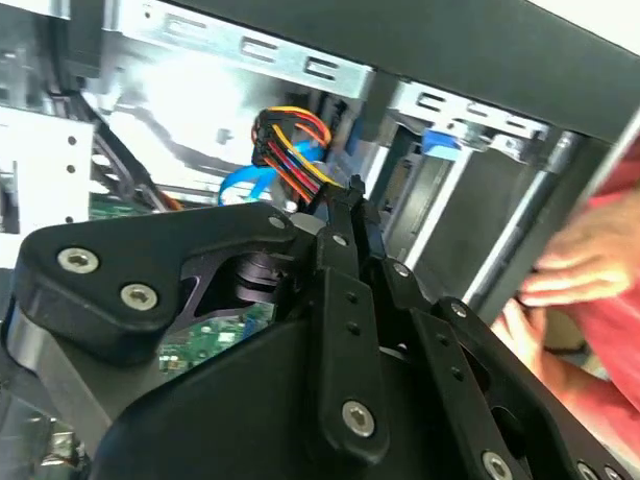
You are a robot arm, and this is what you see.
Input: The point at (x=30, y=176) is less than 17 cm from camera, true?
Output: yes
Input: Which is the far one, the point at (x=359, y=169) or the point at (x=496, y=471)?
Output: point at (x=359, y=169)
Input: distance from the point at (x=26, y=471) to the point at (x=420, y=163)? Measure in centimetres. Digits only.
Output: 37.5
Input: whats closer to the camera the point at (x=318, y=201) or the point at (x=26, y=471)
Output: point at (x=318, y=201)
